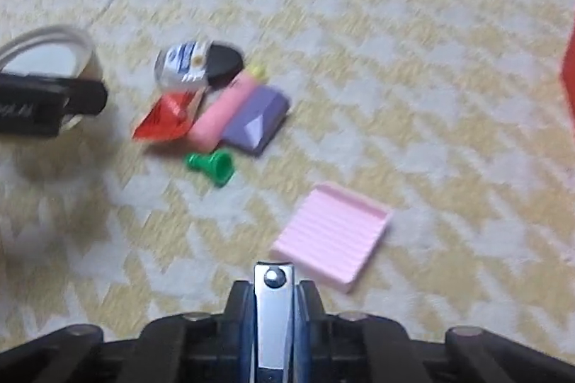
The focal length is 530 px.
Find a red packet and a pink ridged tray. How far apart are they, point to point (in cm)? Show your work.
Red packet: at (163, 119), depth ≈ 27.3 cm
Pink ridged tray: at (333, 236), depth ≈ 23.5 cm
Difference in the image plane ≈ 10.2 cm
Depth difference = 27.3 − 23.5 = 3.8 cm
Total distance = √(difference in the image plane² + depth difference²) = √(10.2² + 3.8²) = 10.9 cm
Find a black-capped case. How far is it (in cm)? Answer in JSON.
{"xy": [195, 61], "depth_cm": 30.7}
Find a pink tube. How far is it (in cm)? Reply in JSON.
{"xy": [220, 112], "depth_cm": 27.8}
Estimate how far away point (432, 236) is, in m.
0.233
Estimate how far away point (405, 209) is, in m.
0.244
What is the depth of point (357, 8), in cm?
35.0
